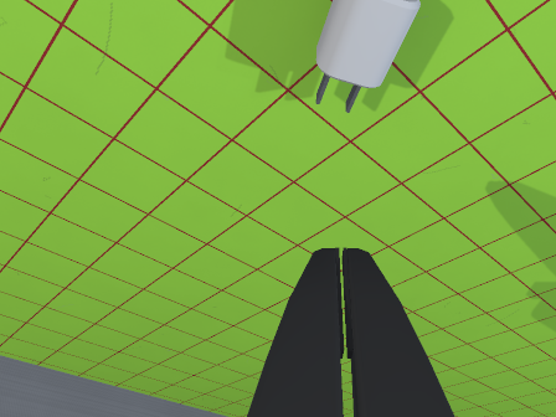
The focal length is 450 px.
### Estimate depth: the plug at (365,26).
It's roughly 5.6in from the lens.

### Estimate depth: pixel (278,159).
It's roughly 8.8in from the lens.

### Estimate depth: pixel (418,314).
It's roughly 13.3in from the lens.

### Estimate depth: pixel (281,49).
It's roughly 7.0in from the lens.

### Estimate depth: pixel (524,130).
It's roughly 7.8in from the lens.

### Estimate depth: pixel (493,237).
It's roughly 10.2in from the lens.

